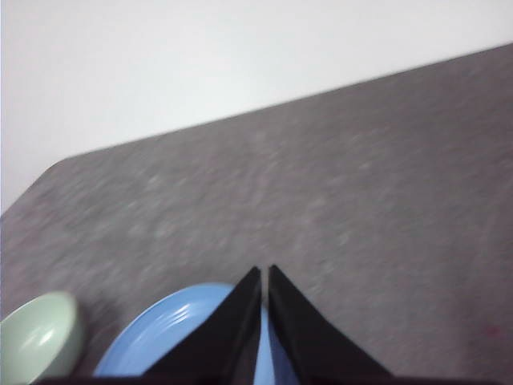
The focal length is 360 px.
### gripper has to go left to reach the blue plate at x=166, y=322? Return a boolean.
true

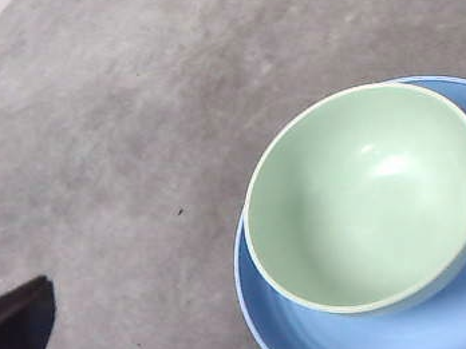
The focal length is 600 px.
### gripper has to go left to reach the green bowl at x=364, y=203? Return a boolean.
false

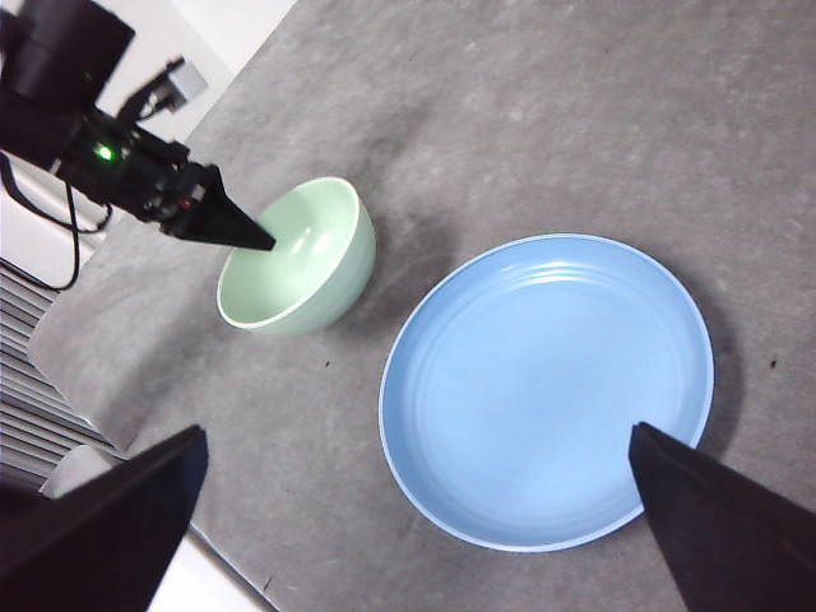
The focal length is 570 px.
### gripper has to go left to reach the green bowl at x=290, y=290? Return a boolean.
true

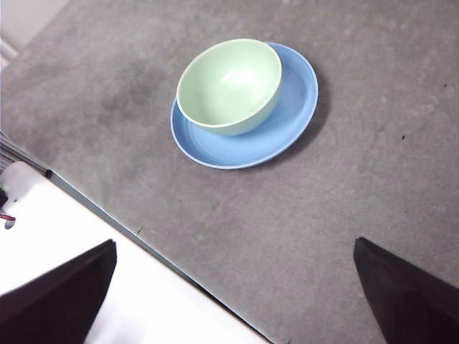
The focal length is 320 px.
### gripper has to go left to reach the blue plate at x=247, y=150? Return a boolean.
false

